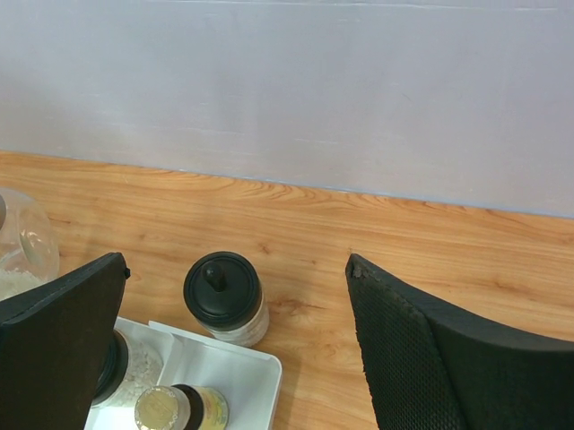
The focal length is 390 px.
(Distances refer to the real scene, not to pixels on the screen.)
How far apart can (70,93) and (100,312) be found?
0.361 meters

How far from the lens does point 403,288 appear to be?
109 mm

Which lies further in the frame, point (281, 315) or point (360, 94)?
point (281, 315)

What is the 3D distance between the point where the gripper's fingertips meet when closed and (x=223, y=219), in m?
0.315

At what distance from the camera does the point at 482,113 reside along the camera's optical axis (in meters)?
0.339

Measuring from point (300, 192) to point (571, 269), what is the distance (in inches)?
11.34

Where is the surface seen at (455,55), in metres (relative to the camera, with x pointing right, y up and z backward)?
(0.122, 0.117, -0.293)

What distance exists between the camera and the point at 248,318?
0.999 feet

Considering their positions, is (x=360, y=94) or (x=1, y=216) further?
(x=360, y=94)

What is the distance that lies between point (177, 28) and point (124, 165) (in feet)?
0.829

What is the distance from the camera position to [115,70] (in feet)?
1.160

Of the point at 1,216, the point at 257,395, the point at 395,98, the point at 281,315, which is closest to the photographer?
the point at 1,216

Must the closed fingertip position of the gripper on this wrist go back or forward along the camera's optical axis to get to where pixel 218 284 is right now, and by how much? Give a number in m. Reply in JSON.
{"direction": "forward", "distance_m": 0.141}

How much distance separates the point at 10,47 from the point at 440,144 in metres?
0.425

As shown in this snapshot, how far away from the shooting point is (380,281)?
11.3 cm

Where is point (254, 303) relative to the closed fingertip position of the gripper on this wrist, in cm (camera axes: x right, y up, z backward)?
(-0.4, -5.0, -15.3)

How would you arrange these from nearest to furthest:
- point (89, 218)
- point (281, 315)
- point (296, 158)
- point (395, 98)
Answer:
point (395, 98) → point (281, 315) → point (296, 158) → point (89, 218)

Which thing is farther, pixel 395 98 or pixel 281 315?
pixel 281 315

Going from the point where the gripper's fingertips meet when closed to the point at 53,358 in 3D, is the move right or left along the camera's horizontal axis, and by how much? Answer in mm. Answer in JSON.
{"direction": "left", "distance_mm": 38}

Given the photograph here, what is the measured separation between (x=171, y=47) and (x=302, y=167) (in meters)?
0.193

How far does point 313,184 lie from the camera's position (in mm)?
472

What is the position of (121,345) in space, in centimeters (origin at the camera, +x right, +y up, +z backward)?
(-12.9, -10.2, -29.0)

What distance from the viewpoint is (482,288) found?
1.352 feet

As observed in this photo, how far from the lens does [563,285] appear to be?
1.350 feet

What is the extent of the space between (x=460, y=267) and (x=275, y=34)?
29.9 centimetres

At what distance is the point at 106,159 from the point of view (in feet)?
1.633

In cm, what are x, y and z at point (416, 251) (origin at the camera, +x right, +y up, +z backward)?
(13.8, -3.9, -43.3)
